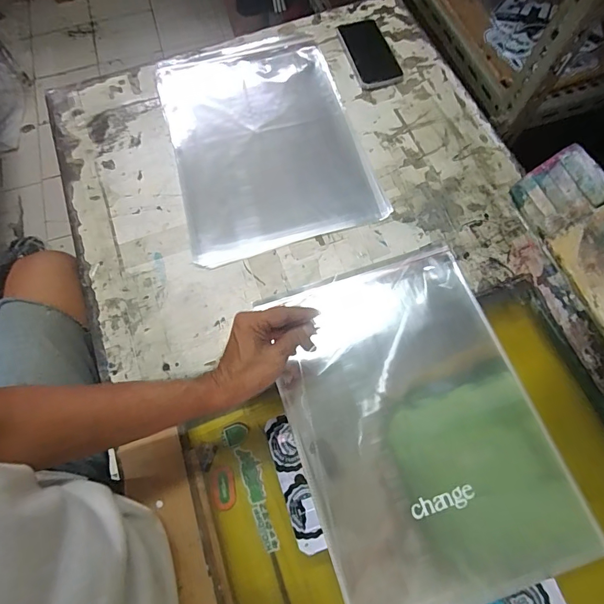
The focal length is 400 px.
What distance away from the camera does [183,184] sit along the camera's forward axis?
670 millimetres

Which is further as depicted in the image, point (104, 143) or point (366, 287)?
point (104, 143)

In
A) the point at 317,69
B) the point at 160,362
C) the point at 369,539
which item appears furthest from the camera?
the point at 317,69

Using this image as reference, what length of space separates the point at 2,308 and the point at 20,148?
154.1cm

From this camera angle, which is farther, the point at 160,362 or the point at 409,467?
the point at 409,467

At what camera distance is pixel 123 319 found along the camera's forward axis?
57.3 centimetres

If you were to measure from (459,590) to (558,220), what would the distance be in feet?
1.45

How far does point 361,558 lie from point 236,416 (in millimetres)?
234

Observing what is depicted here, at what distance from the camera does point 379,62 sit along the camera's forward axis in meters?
0.74

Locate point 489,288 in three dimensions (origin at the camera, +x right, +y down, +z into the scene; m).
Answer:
(0.269, -0.019, 0.577)

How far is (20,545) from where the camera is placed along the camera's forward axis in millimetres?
212

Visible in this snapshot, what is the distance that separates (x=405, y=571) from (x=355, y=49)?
844 millimetres

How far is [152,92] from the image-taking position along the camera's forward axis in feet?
2.42

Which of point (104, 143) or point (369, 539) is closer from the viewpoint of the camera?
point (369, 539)

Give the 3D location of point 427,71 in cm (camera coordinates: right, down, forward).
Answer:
(22.9, -42.2, 73.7)

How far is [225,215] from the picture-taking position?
63.5 cm

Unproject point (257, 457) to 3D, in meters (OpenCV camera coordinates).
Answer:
(-0.061, 0.210, 0.545)

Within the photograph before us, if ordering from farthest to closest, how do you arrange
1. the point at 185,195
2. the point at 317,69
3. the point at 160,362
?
the point at 317,69 > the point at 185,195 > the point at 160,362

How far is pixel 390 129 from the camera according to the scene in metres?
0.69

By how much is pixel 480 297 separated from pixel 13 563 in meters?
0.57

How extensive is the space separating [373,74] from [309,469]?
26.47 inches

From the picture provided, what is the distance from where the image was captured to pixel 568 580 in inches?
19.82

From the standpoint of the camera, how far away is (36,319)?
0.53 m
